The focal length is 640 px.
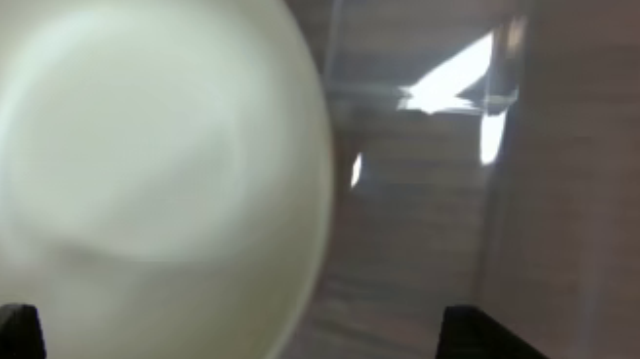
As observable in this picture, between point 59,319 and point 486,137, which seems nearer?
point 59,319

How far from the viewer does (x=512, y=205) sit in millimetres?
246

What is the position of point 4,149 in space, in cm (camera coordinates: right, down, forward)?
(-11.3, -1.0, 21.4)

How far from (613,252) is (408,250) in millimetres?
70

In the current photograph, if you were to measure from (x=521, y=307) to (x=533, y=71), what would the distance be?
0.086 metres

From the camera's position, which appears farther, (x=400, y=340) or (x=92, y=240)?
(x=400, y=340)

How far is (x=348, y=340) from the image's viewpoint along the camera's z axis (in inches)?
10.01

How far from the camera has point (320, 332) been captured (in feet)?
0.837

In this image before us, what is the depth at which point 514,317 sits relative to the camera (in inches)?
9.80

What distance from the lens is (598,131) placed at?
0.796ft

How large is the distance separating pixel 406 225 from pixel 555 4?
0.322ft

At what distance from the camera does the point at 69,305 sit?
0.673 feet

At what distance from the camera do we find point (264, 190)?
7.97 inches

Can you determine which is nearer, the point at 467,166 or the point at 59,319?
the point at 59,319

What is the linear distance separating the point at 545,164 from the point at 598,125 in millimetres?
23

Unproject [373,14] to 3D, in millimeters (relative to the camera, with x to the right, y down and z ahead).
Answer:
(20, -64, 246)

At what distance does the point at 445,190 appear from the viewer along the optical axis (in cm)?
24.8

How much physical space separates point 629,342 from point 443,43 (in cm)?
12.4

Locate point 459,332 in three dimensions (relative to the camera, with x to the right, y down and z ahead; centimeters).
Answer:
(1.8, 2.1, 9.3)

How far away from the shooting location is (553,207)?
0.245m
